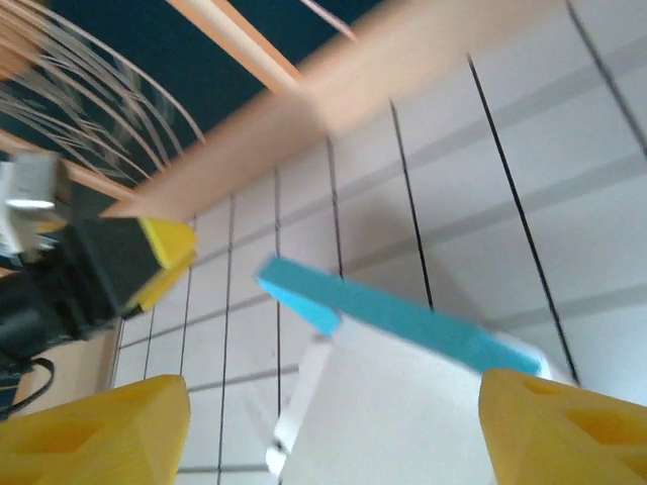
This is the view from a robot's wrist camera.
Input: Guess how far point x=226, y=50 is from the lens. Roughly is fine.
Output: Around 43 centimeters.
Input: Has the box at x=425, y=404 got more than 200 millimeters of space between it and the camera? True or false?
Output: True.
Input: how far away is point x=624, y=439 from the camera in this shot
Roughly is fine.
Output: It's roughly 7 centimeters from the lens.
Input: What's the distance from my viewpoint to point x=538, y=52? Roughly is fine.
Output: Maybe 40 centimeters.
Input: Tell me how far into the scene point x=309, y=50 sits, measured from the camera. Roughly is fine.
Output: Roughly 43 centimeters.
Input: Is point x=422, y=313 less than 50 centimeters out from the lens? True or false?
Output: True.
